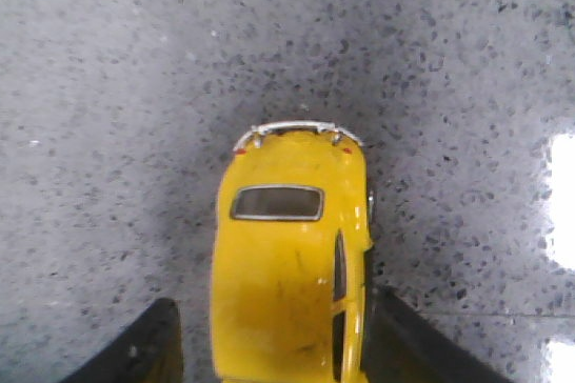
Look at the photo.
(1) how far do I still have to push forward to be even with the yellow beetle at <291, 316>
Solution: approximately 0.7 centimeters
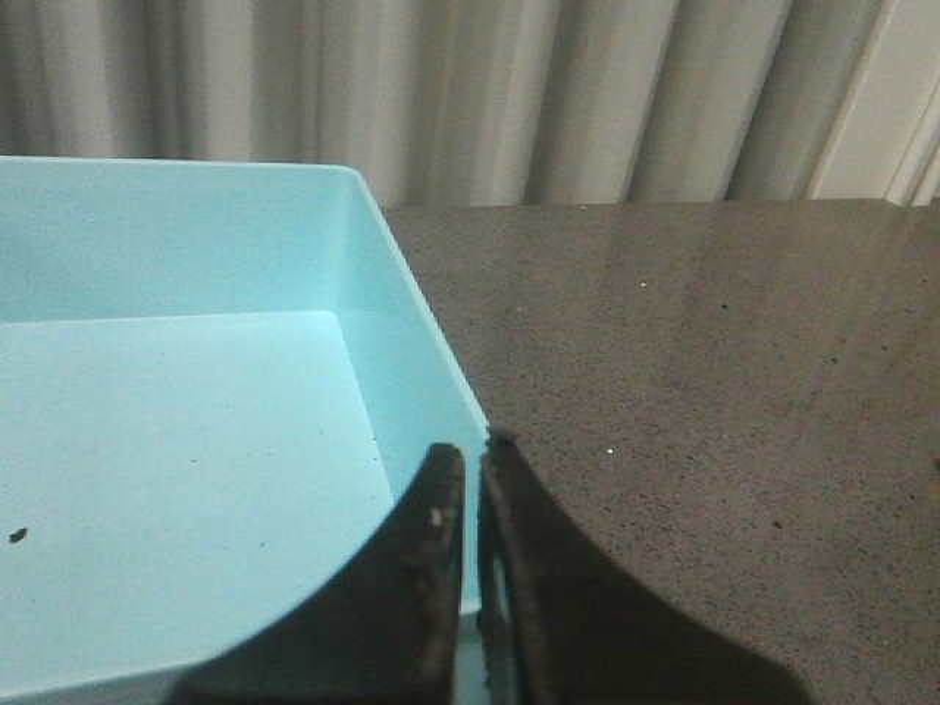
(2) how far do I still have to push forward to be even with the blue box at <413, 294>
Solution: approximately 19.9 centimeters
